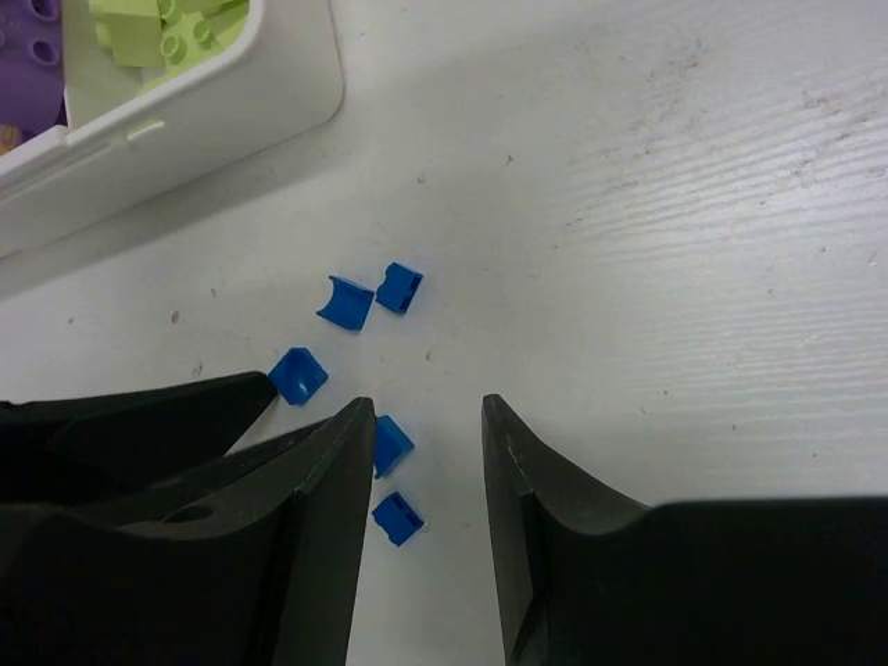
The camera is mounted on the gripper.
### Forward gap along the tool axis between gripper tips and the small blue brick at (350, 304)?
0.059 m

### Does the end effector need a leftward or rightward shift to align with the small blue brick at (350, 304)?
left

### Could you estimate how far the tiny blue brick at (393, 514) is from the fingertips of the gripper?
0.065 m

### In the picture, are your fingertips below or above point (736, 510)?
above

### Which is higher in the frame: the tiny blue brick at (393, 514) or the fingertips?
the fingertips

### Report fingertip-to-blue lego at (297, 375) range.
0.082 m

